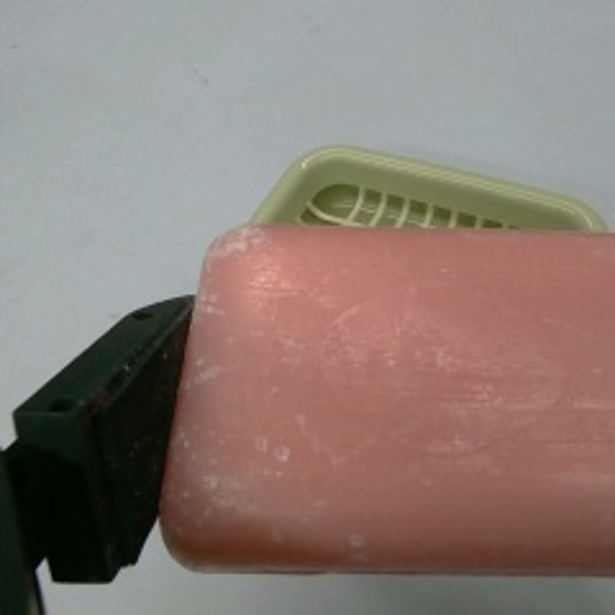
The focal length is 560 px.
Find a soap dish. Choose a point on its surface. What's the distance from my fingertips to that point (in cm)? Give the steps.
Where the fingertips would meet: pixel (424, 339), depth ≈ 11.2 cm
Soap dish: pixel (349, 185), depth ≈ 22.2 cm
Ahead = object depth − fingertip depth = 22.2 − 11.2 = 11.0 cm
Right of the fingertips ≈ -2.1 cm
Down from the fingertips ≈ -5.5 cm
Straight-line distance = √(ahead² + right² + down²) = √(11.0² + (-2.1)² + (-5.5)²) = 12.5 cm
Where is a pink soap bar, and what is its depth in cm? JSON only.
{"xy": [439, 418], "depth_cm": 7.3}
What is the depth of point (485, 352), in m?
0.078
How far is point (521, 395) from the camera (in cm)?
7.5
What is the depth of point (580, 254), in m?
0.087
